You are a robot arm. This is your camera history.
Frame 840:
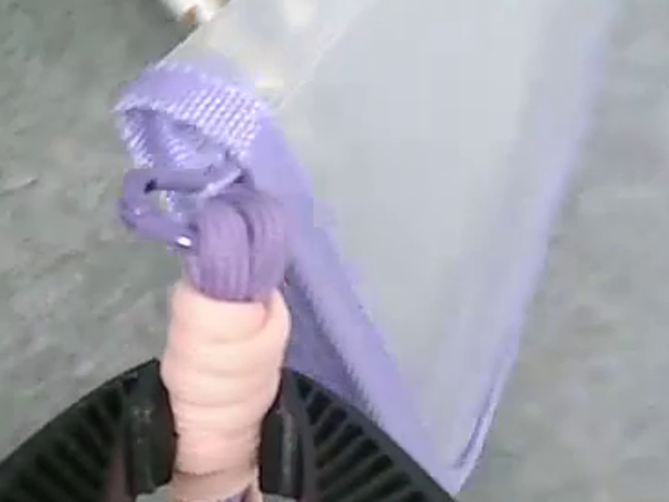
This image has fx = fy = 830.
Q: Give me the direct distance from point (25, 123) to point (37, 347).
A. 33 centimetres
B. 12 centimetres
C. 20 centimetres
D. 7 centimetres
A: D
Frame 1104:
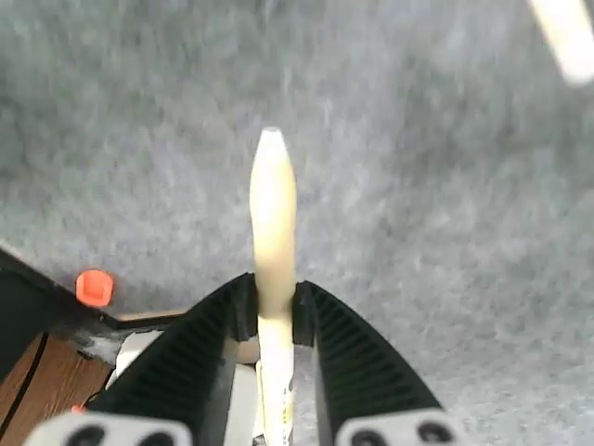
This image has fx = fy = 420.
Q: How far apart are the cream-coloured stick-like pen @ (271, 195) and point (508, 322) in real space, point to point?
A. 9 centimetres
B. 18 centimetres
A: B
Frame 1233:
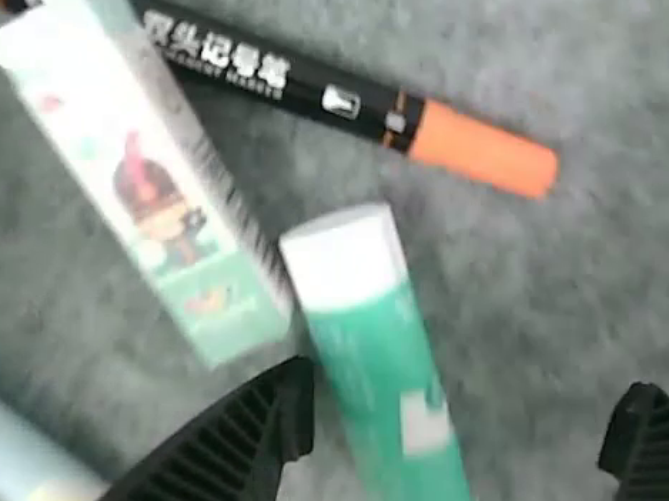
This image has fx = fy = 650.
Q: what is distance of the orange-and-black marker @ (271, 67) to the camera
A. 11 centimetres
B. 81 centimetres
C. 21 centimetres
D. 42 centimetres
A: A
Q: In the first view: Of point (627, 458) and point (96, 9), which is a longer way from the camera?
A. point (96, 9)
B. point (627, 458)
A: B
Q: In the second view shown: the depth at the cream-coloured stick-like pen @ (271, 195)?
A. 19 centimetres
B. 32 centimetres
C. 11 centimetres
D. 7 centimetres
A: C
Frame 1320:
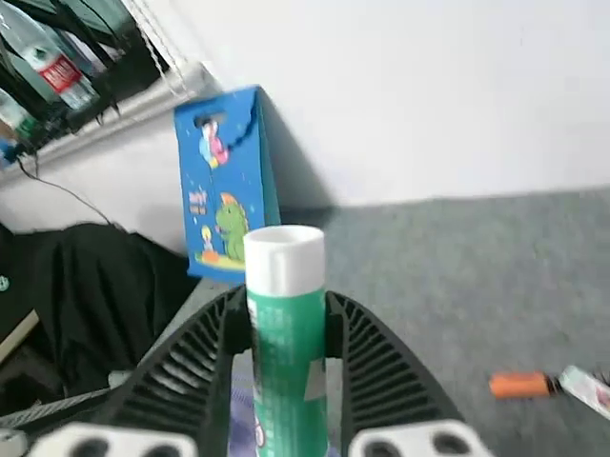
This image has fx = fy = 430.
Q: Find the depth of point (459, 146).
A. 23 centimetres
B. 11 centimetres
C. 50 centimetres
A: C
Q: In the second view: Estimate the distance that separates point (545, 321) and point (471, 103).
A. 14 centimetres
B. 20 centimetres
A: A
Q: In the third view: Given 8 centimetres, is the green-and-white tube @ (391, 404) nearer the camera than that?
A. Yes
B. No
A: B
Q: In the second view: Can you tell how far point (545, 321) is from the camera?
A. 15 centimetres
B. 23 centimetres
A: B
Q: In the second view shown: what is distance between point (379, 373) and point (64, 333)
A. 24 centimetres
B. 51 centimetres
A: A
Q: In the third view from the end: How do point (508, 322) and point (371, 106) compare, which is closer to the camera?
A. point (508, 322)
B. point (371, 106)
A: B
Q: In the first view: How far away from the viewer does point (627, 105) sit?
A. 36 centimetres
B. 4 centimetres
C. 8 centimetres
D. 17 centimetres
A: A
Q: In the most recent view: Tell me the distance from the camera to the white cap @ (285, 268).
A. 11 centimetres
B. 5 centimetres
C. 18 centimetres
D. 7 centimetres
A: A
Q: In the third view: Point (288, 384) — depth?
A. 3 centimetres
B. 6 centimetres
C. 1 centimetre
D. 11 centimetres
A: D
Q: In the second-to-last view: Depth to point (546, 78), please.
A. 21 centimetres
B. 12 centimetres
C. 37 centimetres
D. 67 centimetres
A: B
